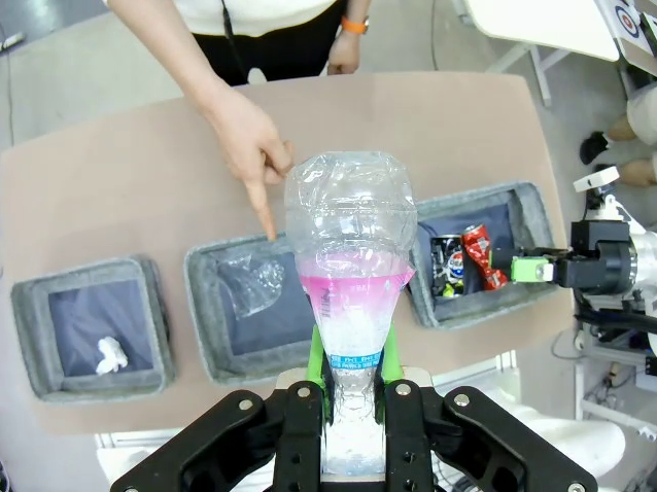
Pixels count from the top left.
> farther from camera: point (550, 35) or point (442, 442)? Answer in a sentence.
That would be point (550, 35).
> What distance separates point (106, 217) from the camera? Answer in a sentence.
The depth is 594 mm.
> Find the distance between point (272, 59) and the camera. Answer in a sentence.
It's about 692 mm away.
> Is point (95, 151) farther from the camera than point (183, 54), or is it the other way around? Tell me briefly.
Farther: point (95, 151)
> camera to point (255, 89) distance pls
Answer in a sentence.
It's roughly 648 mm from the lens.
